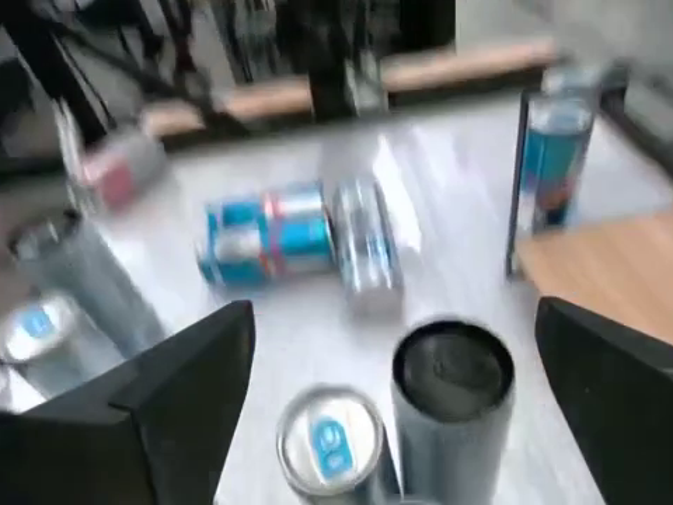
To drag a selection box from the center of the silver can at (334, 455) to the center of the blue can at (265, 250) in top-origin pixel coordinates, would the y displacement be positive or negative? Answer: Negative
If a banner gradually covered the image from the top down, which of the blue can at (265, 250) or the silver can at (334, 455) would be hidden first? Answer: The blue can
